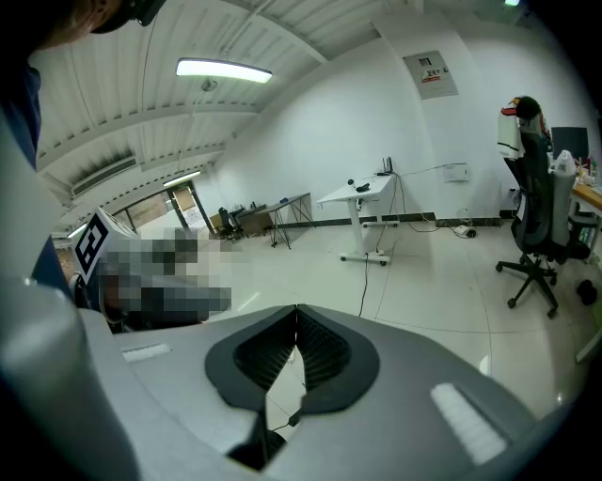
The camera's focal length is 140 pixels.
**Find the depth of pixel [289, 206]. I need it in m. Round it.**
The camera is 3.04m from pixel [289, 206].

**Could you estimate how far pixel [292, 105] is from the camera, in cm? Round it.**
189cm, roughly.

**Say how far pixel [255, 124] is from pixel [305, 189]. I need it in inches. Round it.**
Somewhere around 71in.

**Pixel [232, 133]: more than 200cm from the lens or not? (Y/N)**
Y.

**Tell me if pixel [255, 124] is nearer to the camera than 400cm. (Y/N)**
Y.

